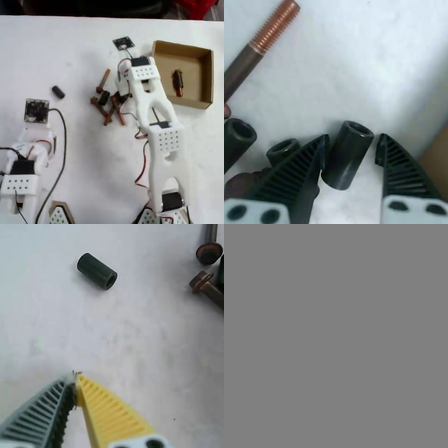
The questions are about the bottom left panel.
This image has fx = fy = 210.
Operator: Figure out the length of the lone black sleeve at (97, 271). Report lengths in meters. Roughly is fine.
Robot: 0.04 m.
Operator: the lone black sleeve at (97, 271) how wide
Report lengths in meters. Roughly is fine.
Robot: 0.02 m.
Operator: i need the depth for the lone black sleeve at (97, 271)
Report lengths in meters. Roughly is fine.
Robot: 0.19 m.
